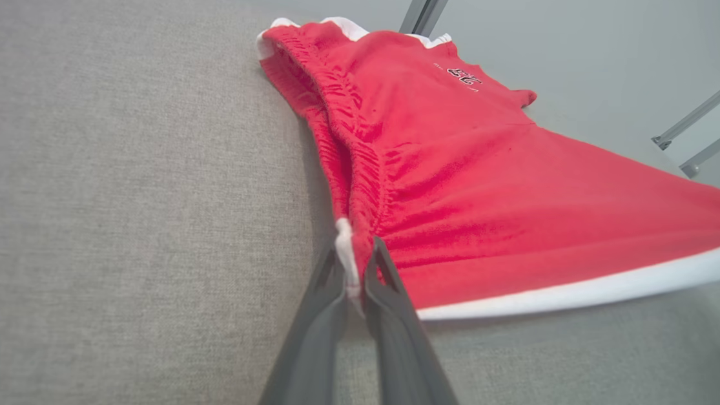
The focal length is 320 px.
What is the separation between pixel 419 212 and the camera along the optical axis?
0.161m

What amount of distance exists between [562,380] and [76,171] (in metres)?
0.264

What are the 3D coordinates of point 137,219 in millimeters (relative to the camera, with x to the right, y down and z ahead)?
(-95, 7, 133)

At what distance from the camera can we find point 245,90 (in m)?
0.206

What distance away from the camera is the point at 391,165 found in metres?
0.178

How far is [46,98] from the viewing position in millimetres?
153

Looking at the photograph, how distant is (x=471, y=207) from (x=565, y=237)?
2.23 inches

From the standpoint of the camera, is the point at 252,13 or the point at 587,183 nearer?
the point at 587,183

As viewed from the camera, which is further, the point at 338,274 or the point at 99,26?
the point at 99,26

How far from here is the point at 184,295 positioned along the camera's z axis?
0.122m

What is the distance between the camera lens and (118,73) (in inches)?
7.05

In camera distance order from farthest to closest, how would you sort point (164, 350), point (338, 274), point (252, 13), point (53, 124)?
1. point (252, 13)
2. point (53, 124)
3. point (164, 350)
4. point (338, 274)

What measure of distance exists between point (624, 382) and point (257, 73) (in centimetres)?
31.0

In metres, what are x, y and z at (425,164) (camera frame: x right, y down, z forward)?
(0.039, -0.022, 0.188)

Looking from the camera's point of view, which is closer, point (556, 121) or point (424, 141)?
point (424, 141)

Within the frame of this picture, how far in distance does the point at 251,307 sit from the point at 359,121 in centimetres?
11.9

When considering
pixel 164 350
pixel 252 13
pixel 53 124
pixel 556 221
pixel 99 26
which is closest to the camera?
pixel 164 350

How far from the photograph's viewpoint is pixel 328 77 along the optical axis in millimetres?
192

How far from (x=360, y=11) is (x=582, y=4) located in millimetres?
465

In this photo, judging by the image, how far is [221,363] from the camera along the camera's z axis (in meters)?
0.114

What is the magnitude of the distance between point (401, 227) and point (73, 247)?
5.36 inches

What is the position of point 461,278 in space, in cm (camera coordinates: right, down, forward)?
(4.6, 3.4, 14.0)

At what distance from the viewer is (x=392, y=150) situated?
7.44 inches
